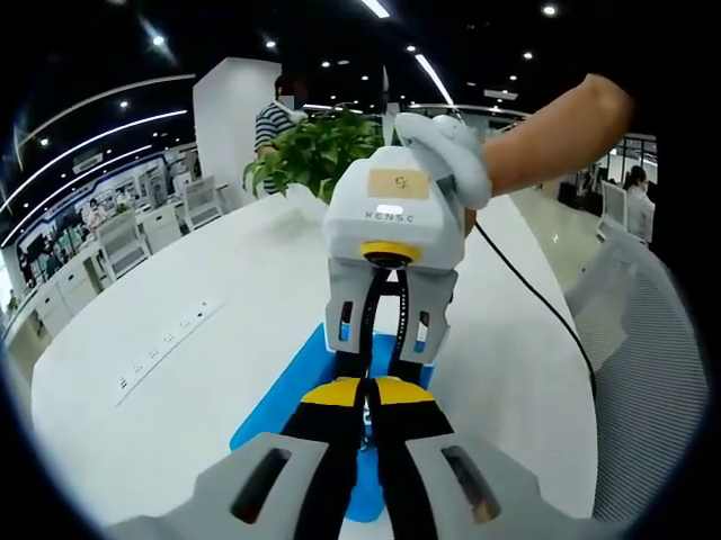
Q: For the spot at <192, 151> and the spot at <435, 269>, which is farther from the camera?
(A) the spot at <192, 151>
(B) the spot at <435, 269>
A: (A)
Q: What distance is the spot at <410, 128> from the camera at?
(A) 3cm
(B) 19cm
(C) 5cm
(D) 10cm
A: (D)
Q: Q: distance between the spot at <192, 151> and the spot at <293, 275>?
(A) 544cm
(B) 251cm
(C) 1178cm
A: (A)
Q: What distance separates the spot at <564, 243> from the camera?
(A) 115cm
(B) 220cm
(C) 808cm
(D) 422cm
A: (B)
